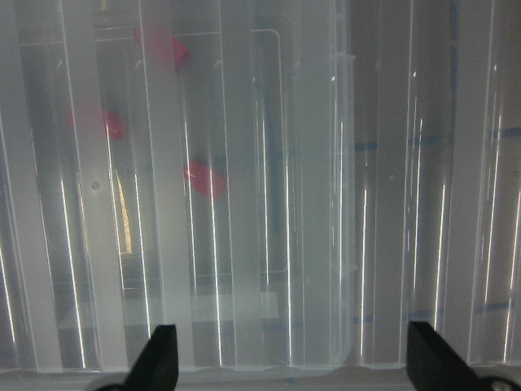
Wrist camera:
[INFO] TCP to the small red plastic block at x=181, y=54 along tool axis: 0.155 m
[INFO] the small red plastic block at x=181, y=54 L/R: Left
